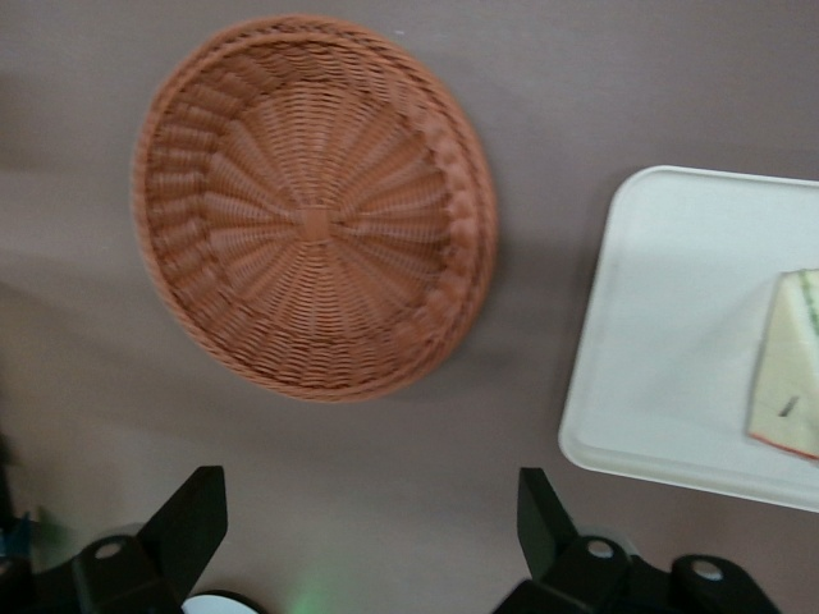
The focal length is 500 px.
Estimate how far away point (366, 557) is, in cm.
54.7
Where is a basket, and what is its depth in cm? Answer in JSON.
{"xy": [314, 197], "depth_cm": 41.1}
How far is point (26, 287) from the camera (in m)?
0.514
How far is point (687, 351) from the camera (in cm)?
40.6
